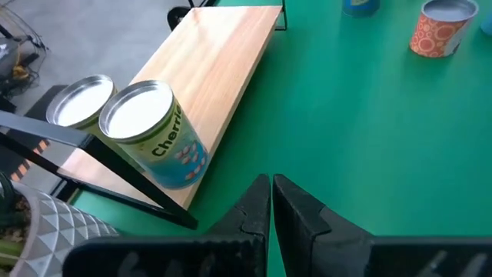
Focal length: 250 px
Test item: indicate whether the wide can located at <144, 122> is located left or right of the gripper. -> Left!
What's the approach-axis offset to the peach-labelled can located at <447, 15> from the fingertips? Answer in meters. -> Still 0.281m.
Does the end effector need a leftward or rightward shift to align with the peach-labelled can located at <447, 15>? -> Right, no doubt.
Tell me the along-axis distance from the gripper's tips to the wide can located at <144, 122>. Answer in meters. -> It's 0.097m.
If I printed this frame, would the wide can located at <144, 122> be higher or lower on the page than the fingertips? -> The wide can located at <144, 122> is higher in the frame.
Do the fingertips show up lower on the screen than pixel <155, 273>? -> No.
